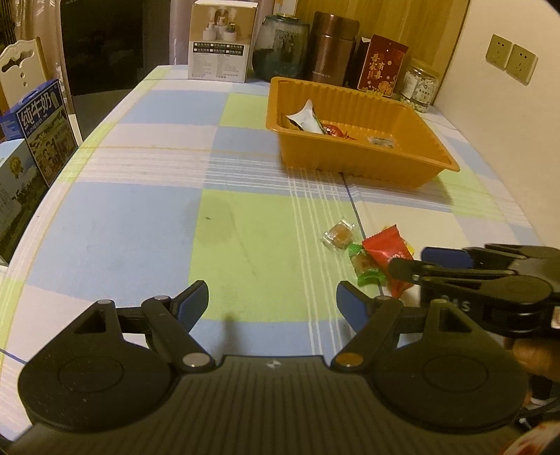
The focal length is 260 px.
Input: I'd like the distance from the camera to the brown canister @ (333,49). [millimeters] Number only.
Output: 495
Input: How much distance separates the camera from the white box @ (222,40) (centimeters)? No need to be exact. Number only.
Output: 44
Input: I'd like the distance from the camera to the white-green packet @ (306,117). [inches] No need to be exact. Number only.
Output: 14
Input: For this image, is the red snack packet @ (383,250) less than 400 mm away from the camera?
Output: yes
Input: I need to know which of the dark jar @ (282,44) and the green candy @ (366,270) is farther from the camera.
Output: dark jar
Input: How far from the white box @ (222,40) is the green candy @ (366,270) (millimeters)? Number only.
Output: 511
